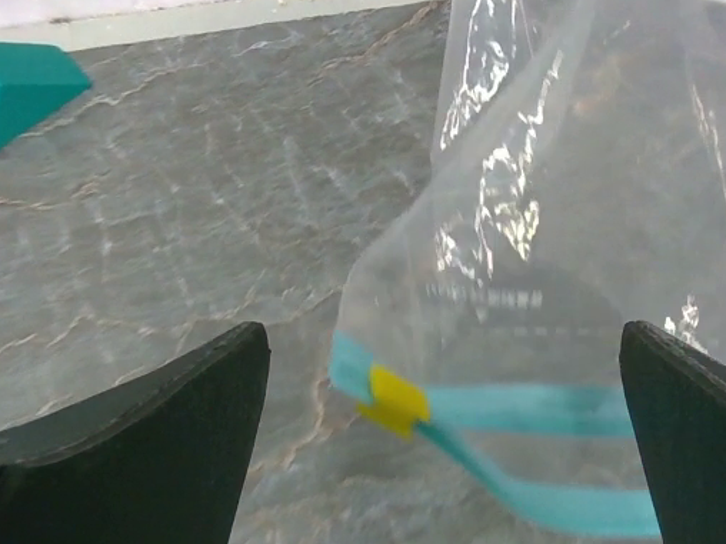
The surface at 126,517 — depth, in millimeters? 90 millimeters
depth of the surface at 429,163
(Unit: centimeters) 23.9 centimeters
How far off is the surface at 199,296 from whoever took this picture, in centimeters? 23.1 centimeters
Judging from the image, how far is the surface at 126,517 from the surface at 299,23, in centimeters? 22.3 centimeters
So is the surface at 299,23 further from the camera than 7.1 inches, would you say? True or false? true
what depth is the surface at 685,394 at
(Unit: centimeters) 10.3 centimeters
